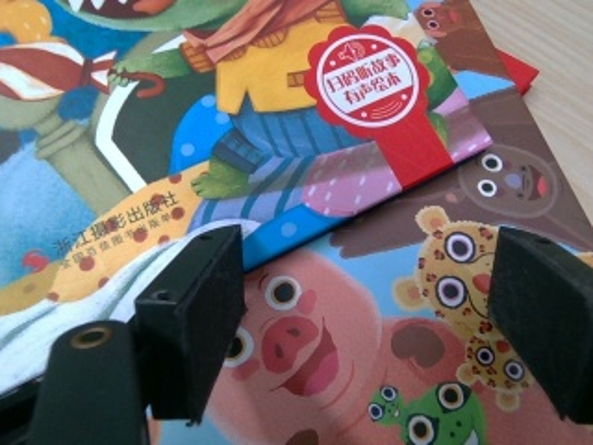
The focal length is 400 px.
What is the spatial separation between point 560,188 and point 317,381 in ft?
0.296

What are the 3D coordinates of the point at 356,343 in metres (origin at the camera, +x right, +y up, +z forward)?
(0.015, -0.030, 0.099)

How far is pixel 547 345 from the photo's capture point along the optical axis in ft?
0.221

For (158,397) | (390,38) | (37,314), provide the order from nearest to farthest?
(158,397), (37,314), (390,38)

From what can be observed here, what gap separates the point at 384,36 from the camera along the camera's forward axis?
0.361ft

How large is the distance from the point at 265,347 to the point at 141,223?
0.042 meters

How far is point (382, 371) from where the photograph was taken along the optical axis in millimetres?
96

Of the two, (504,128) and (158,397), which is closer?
(158,397)

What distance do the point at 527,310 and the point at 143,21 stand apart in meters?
0.117

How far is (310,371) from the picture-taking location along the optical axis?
0.319 ft

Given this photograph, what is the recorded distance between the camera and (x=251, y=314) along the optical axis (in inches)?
4.12

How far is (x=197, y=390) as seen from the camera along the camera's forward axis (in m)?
0.065

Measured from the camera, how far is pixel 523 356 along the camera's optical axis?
0.247 feet

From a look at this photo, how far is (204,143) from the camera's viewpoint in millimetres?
99

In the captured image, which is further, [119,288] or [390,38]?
[390,38]

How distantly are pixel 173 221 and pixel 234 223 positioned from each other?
14 millimetres

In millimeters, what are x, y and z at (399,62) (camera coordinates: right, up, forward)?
(28, 44, 108)

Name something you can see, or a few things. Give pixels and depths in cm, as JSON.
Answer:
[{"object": "pig-and-leopard cover", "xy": [378, 353], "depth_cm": 9.8}]
